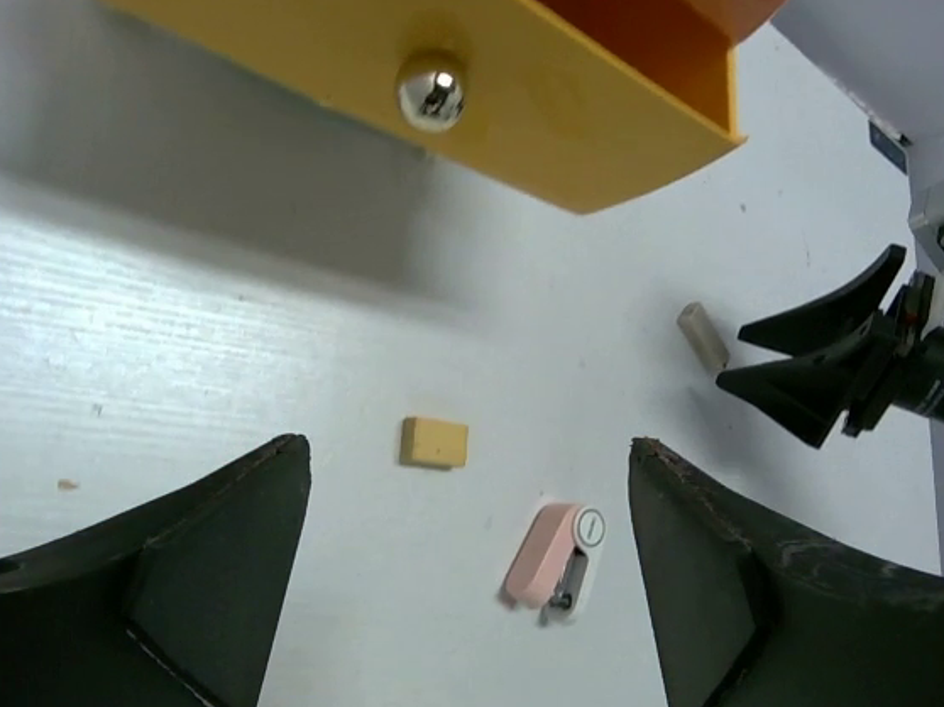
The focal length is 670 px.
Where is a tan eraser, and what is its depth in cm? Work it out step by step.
Position in the image: (432, 443)
Endpoints: (399, 439), (465, 446)
Apparent size = √((465 - 399)² + (446 - 439)²) = 66 px
Physical size ≈ 3.4 cm
Distance = focal length · physical size / apparent size = 670 · 3.4 / 66 = 34.5 cm
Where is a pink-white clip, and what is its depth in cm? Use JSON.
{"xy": [554, 560], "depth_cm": 35.8}
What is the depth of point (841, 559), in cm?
8.0
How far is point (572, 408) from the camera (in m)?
0.413
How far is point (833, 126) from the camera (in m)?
0.713
